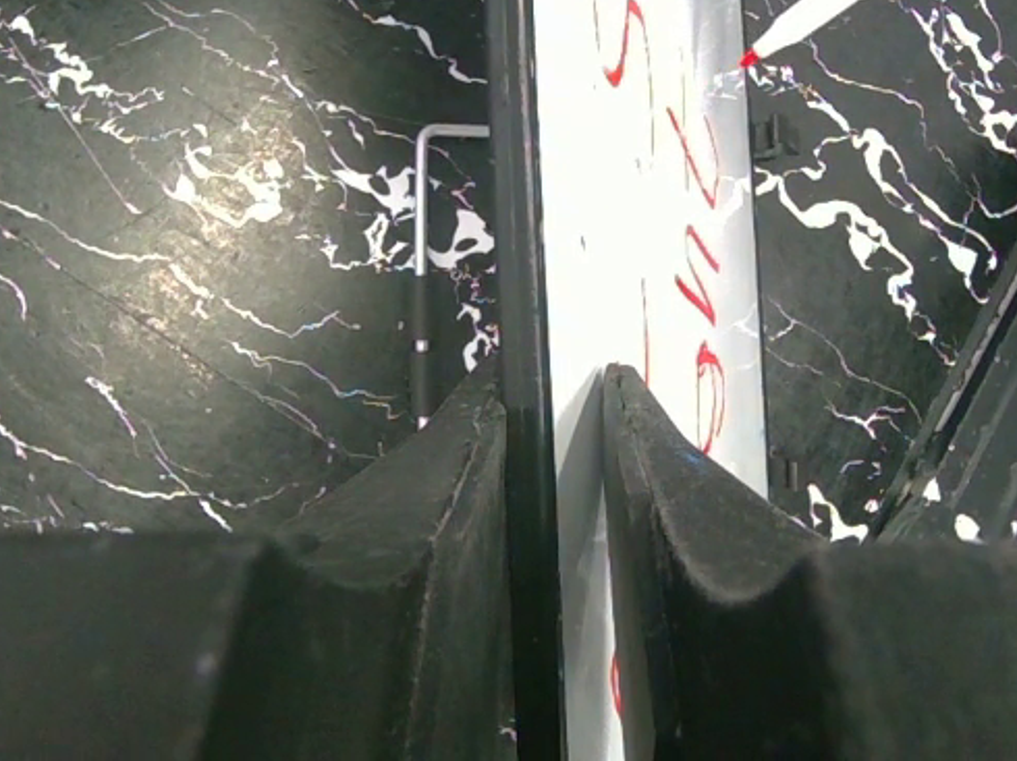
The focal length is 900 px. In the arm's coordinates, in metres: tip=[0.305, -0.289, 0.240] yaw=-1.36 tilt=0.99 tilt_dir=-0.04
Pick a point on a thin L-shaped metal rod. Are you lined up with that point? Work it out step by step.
Thin L-shaped metal rod: pixel (420, 264)
Going straight down, the gripper lands at: (371, 350)
Error right in the picture ≈ 0.019 m
Error up in the picture ≈ 0.035 m
Picture right, in the arm's axes = (cos(yaw), sin(yaw)) = (cos(-1.36), sin(-1.36)) = (0.209, -0.978)
Picture up, in the arm's axes = (-sin(yaw), cos(yaw)) = (0.978, 0.209)
Move = error right × picture right + error up × picture up = 0.019 × (0.209, -0.978) + 0.035 × (0.978, 0.209) = (0.038, -0.011) m
Goal = tip + move = (0.305, -0.289) + (0.038, -0.011) = (0.343, -0.300) m
Distance to move = √(0.038² + (-0.011)²) = 0.040 m
Lined up (within 0.02 m)? 0.040 ≥ 0.02, so no
